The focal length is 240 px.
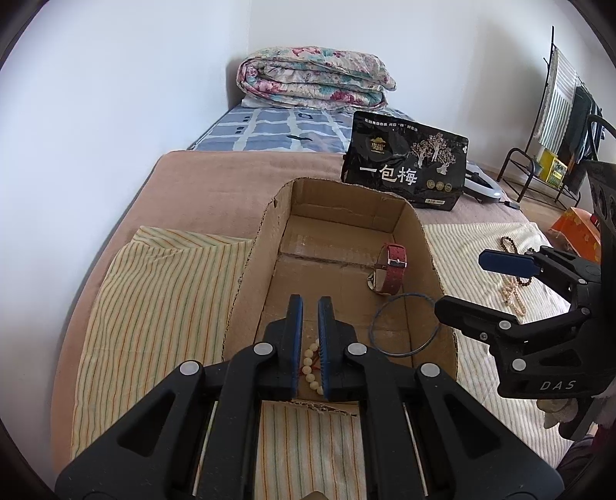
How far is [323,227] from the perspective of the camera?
327 millimetres

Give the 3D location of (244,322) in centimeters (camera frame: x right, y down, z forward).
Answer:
(-5.1, 6.3, 17.5)

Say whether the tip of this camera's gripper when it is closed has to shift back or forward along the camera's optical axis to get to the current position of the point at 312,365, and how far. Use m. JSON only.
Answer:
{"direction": "forward", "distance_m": 0.057}

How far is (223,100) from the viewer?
84.5 cm

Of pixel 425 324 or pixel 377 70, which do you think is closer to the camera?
pixel 425 324

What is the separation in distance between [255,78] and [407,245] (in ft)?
3.30

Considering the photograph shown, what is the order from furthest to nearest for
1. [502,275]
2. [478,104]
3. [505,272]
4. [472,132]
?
1. [472,132]
2. [478,104]
3. [502,275]
4. [505,272]

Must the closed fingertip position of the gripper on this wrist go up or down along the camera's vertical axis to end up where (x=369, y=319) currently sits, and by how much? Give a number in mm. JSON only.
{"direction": "down", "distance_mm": 44}

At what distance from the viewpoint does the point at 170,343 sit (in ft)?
0.61

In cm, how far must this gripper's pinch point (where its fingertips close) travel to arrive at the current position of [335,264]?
15.3

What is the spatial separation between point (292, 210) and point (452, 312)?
0.26 meters

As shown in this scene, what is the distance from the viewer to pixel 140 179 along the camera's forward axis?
37.2 cm

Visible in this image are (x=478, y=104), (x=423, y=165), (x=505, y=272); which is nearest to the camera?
(x=505, y=272)

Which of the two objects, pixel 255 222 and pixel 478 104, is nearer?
pixel 255 222

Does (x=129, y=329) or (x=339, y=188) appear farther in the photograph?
(x=339, y=188)

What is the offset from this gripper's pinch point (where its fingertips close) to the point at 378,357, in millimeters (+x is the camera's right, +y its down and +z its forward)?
(24, 4, -60)

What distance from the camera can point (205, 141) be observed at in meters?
0.61

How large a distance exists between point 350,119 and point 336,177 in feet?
2.05

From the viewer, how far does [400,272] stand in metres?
0.22

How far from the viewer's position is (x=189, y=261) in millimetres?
261

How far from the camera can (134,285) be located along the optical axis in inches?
8.78

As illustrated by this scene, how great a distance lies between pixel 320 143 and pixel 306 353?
1.832ft

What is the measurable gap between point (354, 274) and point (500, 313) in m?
0.19

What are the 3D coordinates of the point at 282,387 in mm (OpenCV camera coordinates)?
(-8, 44, 62)

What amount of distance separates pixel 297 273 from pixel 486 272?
30.2 cm

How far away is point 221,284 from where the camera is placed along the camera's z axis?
244 mm

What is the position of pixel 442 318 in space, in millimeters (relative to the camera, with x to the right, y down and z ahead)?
(82, 47, 124)
